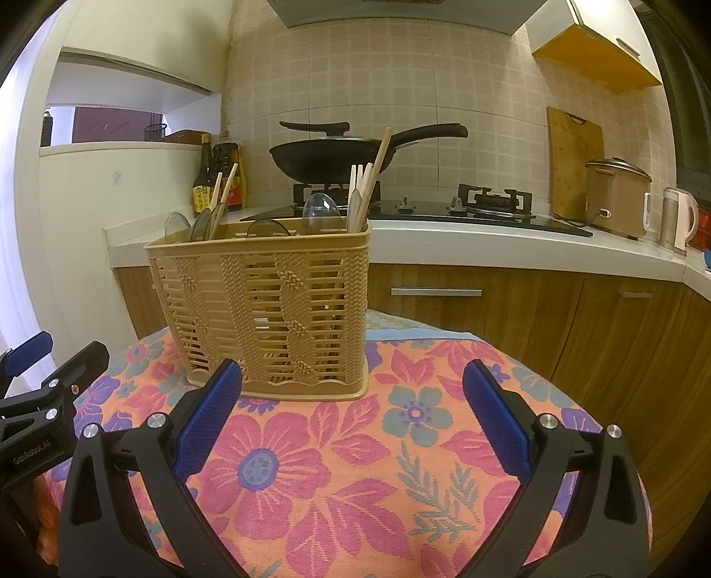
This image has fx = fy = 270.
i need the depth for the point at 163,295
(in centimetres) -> Maybe 19.5 cm.
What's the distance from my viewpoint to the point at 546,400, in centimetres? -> Close to 20.0 cm.
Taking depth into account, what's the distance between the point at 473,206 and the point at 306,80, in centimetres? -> Best guess: 75.3 cm.
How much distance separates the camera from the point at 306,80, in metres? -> It's roughly 0.780 m from the lens.
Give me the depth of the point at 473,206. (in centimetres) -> Maybe 62.2 cm.
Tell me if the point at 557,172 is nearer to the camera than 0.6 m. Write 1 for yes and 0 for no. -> 0
